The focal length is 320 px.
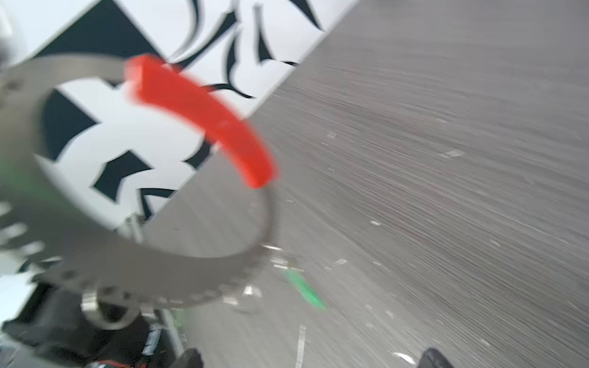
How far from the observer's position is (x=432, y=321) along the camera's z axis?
0.273 meters

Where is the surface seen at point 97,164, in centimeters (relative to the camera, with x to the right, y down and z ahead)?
(-37.3, -3.5, 62.9)

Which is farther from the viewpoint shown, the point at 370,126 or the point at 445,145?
the point at 370,126

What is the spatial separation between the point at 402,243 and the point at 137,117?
548 mm

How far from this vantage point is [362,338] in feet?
0.976

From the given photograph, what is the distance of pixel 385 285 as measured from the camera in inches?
12.39

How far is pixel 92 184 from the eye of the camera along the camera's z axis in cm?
63.6

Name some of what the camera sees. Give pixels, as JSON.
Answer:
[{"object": "keyring", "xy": [173, 274]}]

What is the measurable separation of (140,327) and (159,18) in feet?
1.618

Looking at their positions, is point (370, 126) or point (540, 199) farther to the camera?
point (370, 126)

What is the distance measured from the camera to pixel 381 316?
29.9 centimetres

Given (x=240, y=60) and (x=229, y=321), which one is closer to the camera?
(x=229, y=321)

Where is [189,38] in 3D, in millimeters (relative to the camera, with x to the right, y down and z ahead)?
(-203, -267, 635)

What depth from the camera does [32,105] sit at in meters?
0.110

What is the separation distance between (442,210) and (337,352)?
17.1 centimetres

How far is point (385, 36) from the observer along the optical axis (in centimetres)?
58.2

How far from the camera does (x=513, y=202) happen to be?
0.294m

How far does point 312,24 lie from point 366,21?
0.520 feet
